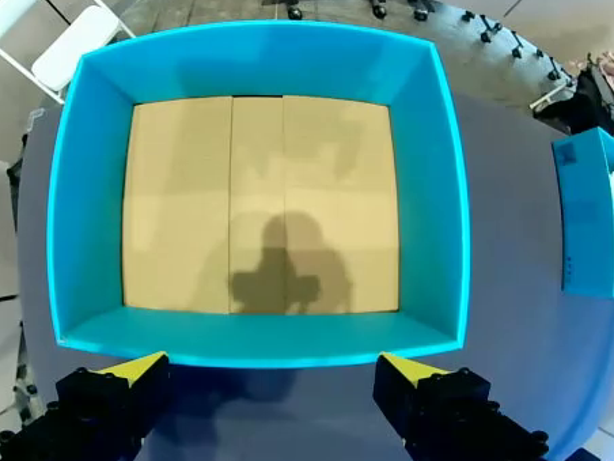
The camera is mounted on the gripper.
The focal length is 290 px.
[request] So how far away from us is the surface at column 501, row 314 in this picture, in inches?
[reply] 14.9 inches.
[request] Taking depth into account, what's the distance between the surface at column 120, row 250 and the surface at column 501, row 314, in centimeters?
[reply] 57.4 centimeters.
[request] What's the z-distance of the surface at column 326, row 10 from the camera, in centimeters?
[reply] 123.2 centimeters.
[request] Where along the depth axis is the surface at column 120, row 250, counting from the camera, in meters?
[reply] 0.309 meters.
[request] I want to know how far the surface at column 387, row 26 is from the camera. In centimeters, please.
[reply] 127.2 centimeters.
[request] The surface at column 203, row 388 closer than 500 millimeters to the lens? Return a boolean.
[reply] True
